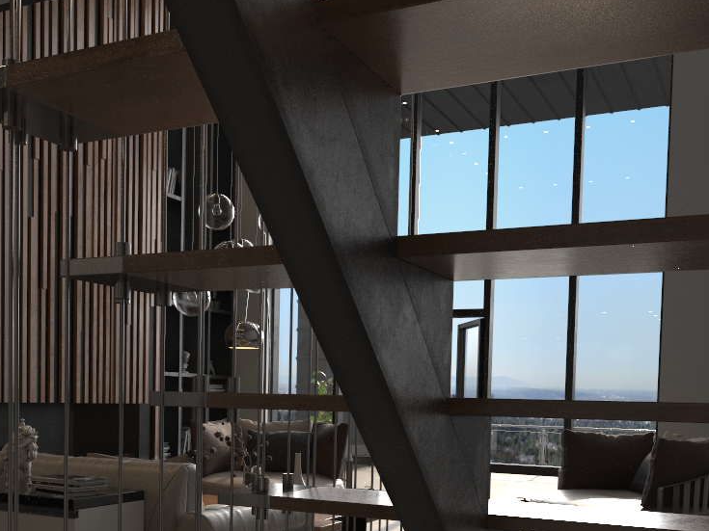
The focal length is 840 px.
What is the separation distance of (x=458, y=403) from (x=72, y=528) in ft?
7.15

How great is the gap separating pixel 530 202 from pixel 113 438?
475 centimetres

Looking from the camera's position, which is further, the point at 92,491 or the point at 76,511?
the point at 92,491

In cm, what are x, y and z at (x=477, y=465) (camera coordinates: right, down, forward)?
(23, 36, 151)

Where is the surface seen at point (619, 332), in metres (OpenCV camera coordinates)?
(2.56, 0.65, 8.23)

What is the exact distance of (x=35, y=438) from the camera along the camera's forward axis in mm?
3438

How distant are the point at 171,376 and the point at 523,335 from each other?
3.69 meters

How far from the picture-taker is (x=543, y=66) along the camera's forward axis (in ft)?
3.71

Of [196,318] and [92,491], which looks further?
[196,318]

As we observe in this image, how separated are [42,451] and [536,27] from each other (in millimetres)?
7403

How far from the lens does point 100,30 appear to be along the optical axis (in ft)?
26.4

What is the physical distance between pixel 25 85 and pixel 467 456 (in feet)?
2.95

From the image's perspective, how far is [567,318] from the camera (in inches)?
329

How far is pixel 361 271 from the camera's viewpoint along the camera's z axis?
3.59ft

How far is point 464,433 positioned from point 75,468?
8.67 ft

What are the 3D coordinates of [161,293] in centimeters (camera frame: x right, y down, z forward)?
(-36, 5, 158)

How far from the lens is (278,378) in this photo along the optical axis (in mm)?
9812

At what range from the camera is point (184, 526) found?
10.8ft

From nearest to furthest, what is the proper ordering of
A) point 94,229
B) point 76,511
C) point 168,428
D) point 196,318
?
point 76,511, point 94,229, point 168,428, point 196,318

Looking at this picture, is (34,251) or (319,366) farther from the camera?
(319,366)

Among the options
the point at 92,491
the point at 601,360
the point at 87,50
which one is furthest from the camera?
the point at 601,360

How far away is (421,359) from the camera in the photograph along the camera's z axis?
1270 mm

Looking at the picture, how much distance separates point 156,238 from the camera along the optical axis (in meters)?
8.51
